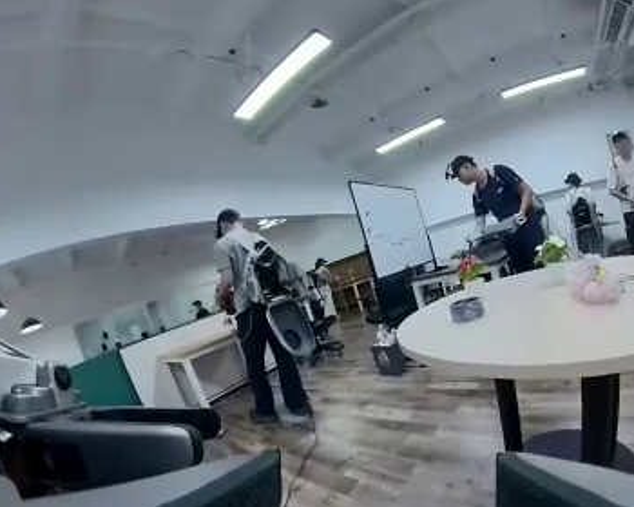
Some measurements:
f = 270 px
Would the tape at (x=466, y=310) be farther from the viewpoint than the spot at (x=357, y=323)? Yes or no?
no
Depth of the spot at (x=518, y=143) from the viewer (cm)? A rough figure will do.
415 centimeters
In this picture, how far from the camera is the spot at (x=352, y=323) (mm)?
5234 millimeters
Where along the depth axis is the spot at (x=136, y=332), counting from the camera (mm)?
3908 millimeters
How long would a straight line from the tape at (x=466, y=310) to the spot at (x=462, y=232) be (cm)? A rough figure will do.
505 centimeters
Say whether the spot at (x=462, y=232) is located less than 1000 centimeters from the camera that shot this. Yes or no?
yes
